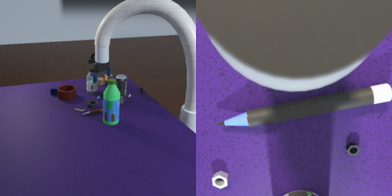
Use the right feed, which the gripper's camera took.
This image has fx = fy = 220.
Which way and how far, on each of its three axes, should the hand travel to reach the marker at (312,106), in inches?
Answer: 0.5 inches right, 0.1 inches up and 3.2 inches forward in the hand's frame.
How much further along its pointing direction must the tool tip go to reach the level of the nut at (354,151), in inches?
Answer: 3.6 inches or so.
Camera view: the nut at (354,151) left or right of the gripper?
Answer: I'm going with right.
